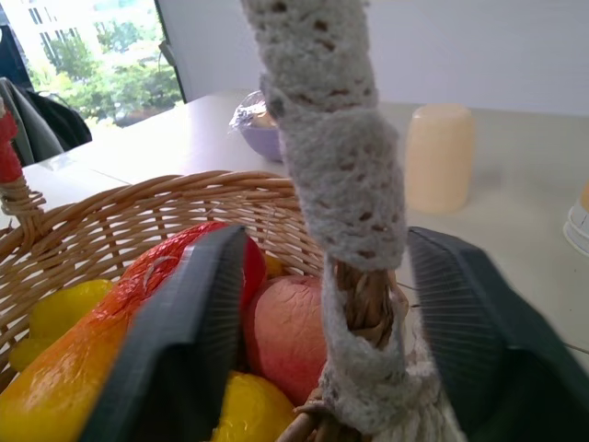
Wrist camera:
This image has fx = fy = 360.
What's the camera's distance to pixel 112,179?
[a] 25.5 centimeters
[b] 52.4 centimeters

b

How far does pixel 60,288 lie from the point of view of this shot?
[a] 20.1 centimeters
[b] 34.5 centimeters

a

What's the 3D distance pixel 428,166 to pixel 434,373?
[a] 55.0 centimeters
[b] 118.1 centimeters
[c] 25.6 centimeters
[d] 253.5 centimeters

c

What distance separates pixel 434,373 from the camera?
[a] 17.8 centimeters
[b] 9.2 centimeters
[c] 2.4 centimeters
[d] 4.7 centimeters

b

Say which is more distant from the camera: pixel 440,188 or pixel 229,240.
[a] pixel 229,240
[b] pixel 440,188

b

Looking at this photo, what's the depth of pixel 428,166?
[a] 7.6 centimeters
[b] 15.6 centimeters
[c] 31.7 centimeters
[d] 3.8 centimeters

c

